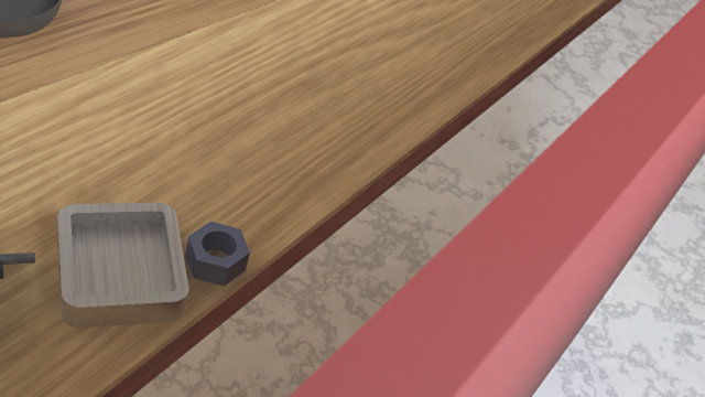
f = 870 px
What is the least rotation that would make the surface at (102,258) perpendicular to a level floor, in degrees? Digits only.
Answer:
90
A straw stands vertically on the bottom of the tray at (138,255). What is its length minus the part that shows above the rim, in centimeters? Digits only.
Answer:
1.1
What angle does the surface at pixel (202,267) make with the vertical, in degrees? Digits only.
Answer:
1
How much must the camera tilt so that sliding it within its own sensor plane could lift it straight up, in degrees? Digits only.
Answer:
43
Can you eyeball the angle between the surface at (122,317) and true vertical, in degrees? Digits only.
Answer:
0
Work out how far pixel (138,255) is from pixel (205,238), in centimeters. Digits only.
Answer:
4.0
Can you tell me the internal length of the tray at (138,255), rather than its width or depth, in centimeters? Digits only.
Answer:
6.1
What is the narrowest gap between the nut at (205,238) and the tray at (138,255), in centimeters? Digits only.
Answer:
0.5
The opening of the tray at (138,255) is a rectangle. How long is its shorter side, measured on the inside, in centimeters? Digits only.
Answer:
5.3
